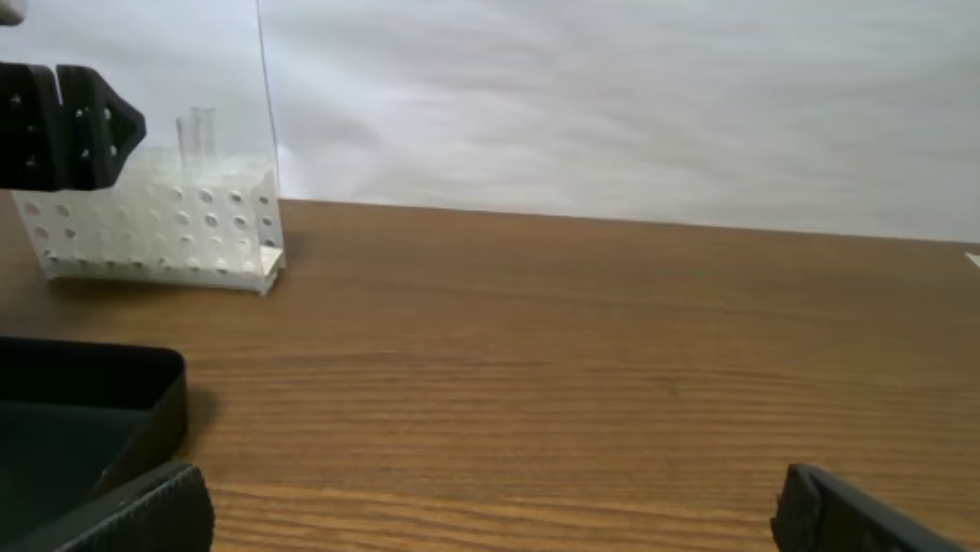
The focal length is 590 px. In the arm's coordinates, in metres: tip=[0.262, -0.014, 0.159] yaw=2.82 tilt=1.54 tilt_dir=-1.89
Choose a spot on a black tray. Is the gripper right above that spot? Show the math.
Black tray: at (27, 421)
Going straight down, the gripper lands: below the picture
Offset right in the picture ≈ -0.257 m
Offset up in the picture ≈ 0.181 m
Picture right, in the arm's axes = (cos(yaw), sin(yaw)) = (cos(2.82), sin(2.82)) = (-0.949, 0.316)
Picture up, in the arm's axes = (-sin(yaw), cos(yaw)) = (-0.316, -0.949)
Move = offset right × picture right + offset up × picture up = -0.257 × (-0.949, 0.316) + 0.181 × (-0.316, -0.949) = (0.187, -0.253) m
Target = tip + move = (0.262, -0.014) + (0.187, -0.253) = (0.449, -0.267) m
Distance to move = √(0.187² + (-0.253)²) = 0.315 m
Lined up (within 0.02 m)? 0.315 ≥ 0.02, so no
